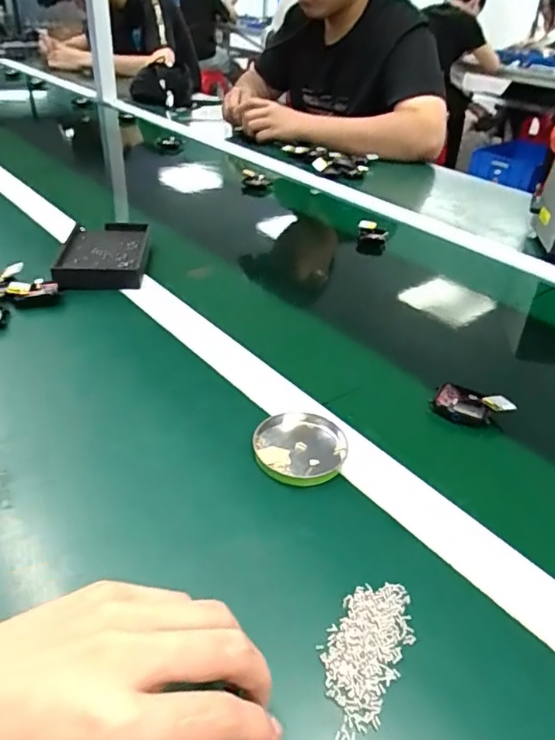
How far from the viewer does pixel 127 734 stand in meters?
0.18

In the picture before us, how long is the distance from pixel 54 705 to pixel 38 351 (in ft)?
1.16

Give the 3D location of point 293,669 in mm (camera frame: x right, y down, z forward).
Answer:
(8, 146, 265)

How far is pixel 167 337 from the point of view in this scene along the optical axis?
0.51m

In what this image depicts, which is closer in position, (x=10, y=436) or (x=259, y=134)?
(x=10, y=436)

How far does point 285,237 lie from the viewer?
1.44m

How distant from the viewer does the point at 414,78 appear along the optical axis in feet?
3.68

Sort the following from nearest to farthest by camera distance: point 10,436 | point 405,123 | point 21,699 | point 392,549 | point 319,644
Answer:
point 21,699
point 319,644
point 392,549
point 10,436
point 405,123

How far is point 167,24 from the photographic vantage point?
5.630 feet

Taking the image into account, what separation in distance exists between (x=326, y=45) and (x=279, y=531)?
1.22 m

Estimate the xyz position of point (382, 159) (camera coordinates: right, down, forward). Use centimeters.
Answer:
(20.8, -41.6, 107.6)

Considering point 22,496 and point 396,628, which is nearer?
point 396,628

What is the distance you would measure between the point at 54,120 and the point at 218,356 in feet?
5.77

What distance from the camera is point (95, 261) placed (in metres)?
0.59

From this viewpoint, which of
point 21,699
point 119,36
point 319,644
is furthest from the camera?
point 119,36

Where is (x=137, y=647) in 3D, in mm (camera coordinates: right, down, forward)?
(-51, 102, 201)

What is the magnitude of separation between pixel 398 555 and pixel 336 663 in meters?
0.08

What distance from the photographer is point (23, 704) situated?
0.19 m

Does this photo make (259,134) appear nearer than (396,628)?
No

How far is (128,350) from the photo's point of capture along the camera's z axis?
1.622ft

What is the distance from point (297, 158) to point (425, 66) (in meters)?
0.34

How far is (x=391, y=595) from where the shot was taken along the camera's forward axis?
302 mm

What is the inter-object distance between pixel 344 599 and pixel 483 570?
87 millimetres
